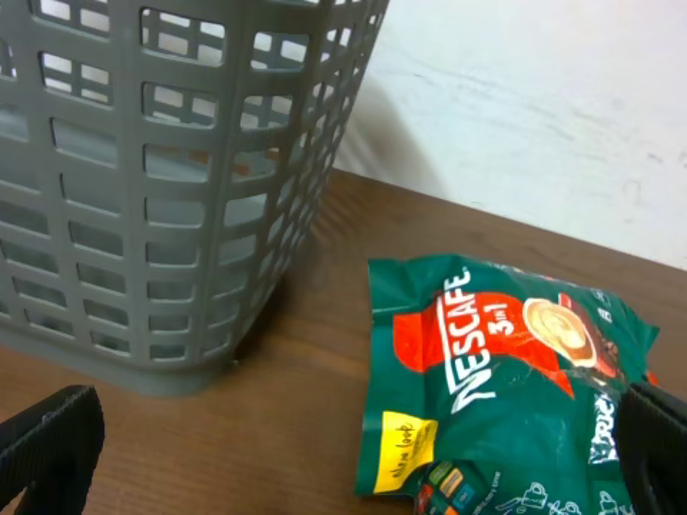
Prompt: Relative to the camera, is the spot at x=281, y=408 nearer than the spot at x=379, y=168? (Y/N)
Response: Y

Prompt: Relative to the camera, is the spot at x=239, y=130 nearer than the spot at x=438, y=100? (Y/N)
Response: Y

Prompt: Relative to the camera, is the spot at x=223, y=109 nearer than the spot at x=663, y=278? (Y/N)
Response: Y

Prompt: From the camera, how far is the spot at x=478, y=192?
Response: 61.2 cm

Prompt: What is the distance between the spot at x=438, y=100 and the spot at x=379, y=168, measured point to point?
Response: 11.5 cm

Prompt: What is the Euclidean distance between the spot at x=478, y=192 and the spot at x=663, y=278?
Response: 25.9 cm

